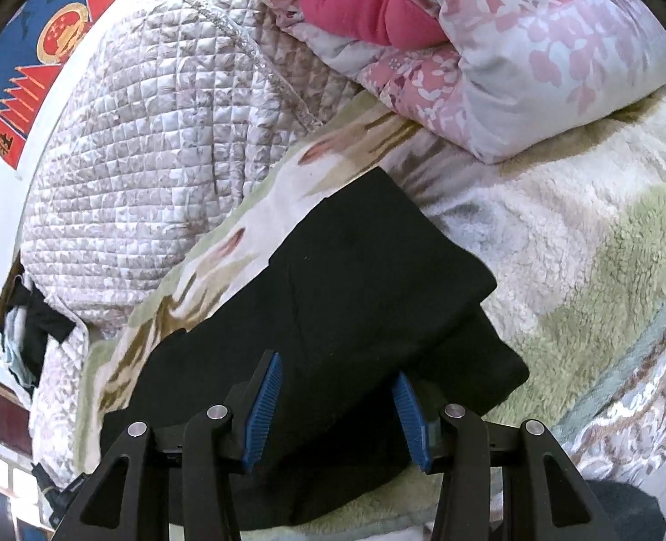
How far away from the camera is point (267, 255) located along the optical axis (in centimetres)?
30.0

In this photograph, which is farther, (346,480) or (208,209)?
(208,209)

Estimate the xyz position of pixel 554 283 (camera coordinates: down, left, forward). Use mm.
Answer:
(4, -111, 107)

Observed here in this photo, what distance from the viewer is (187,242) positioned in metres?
0.497

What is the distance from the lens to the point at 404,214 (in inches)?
6.30

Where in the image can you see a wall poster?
(26, 72)

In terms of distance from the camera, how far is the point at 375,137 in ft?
0.988

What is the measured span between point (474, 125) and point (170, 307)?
0.501 m

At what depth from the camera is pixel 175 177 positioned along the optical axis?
0.423m

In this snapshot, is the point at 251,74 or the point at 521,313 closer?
the point at 521,313

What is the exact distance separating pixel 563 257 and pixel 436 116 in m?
0.163

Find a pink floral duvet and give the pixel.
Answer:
(540, 72)

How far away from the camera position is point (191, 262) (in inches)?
16.51

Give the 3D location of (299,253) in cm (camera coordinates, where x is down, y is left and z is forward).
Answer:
(-1.2, 2.4, 20.0)

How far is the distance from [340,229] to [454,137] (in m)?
0.128

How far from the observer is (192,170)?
41.9 centimetres

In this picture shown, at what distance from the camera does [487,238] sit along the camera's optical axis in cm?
14.6

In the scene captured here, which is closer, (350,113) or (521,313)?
(521,313)

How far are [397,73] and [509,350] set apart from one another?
0.968ft
